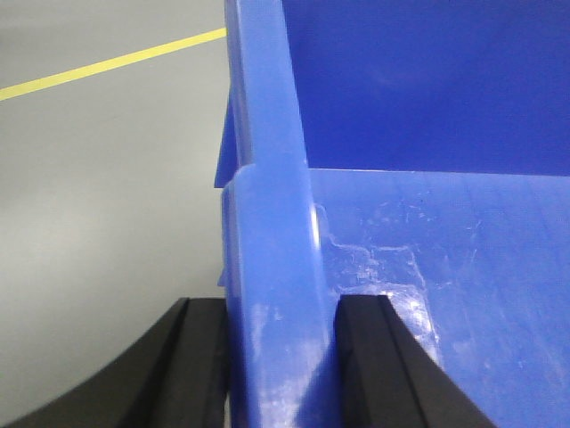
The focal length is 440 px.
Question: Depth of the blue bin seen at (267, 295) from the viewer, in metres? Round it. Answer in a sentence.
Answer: The camera is separated from the blue bin seen at (267, 295) by 0.10 metres.

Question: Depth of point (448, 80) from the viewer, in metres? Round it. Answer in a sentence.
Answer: The camera is separated from point (448, 80) by 0.26 metres.

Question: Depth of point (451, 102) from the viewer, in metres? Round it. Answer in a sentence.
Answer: The camera is separated from point (451, 102) by 0.28 metres.

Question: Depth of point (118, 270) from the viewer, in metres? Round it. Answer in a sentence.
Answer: The camera is separated from point (118, 270) by 1.20 metres.

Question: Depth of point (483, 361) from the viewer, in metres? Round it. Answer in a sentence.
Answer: The camera is separated from point (483, 361) by 0.28 metres.

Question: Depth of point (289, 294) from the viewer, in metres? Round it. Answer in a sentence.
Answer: The camera is separated from point (289, 294) by 0.10 metres.

